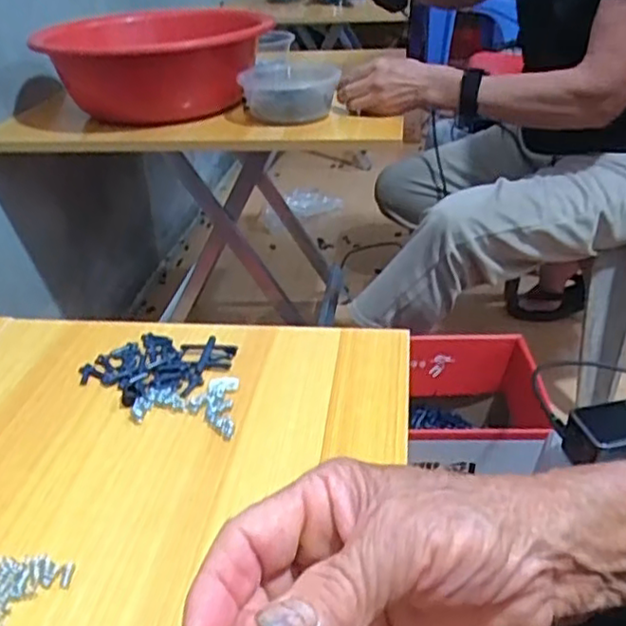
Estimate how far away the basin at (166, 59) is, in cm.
99.7
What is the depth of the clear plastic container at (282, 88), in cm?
96.7
